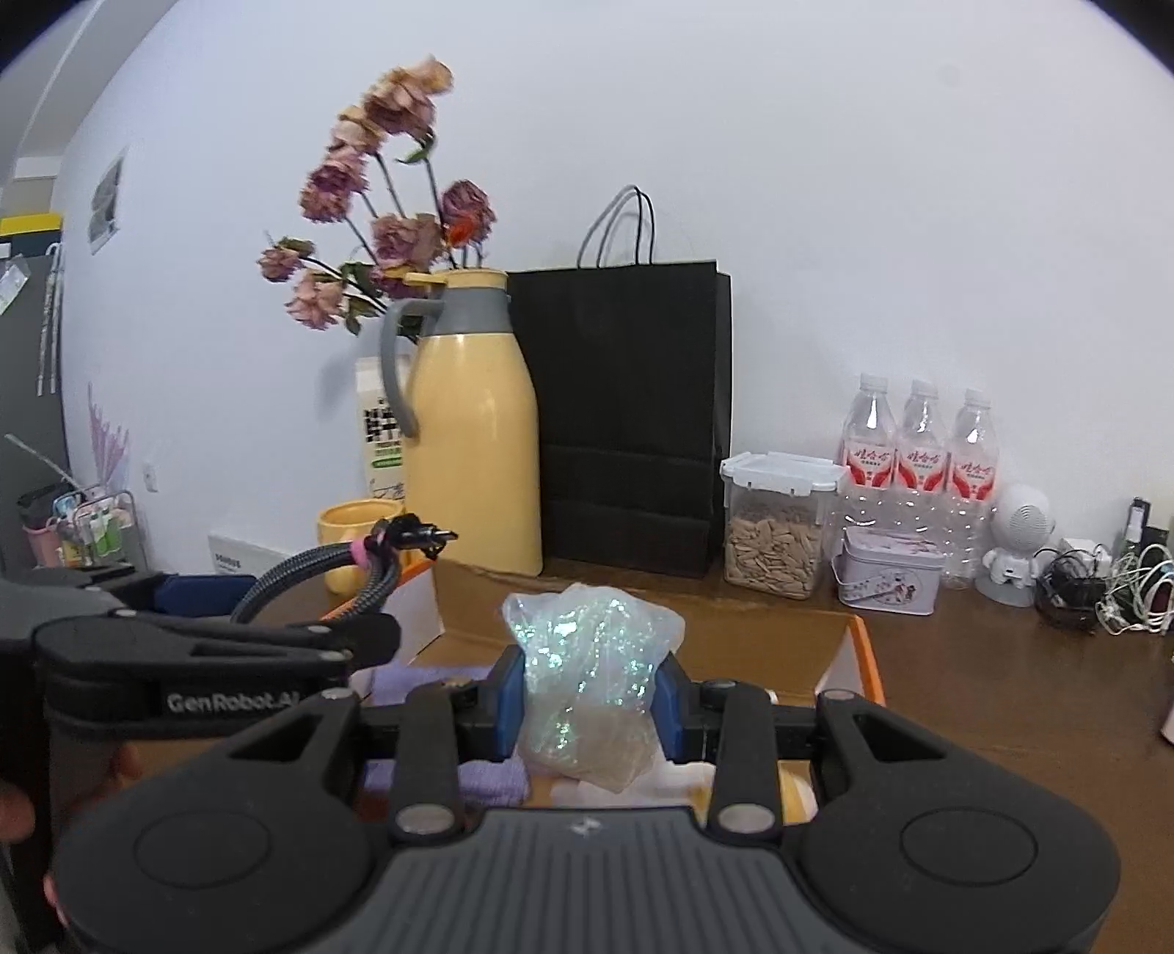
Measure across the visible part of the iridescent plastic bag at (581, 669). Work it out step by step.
Physical size ≈ 5.1 cm
Opposite edges: (558, 772), (600, 587)
Size in pixels = √((600 − 558)² + (772 − 587)²) = 190 px
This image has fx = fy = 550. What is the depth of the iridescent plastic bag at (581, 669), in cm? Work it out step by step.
Distance = focal length × physical size / size in pixels = 550 × 5.1 / 190 = 14.8 cm
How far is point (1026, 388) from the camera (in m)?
0.475
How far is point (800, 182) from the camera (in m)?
0.514
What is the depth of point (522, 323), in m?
0.596
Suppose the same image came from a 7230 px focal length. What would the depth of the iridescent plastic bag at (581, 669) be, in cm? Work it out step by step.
Distance = focal length × physical size / size in pixels = 7230 × 5.1 / 190 = 194.1 cm
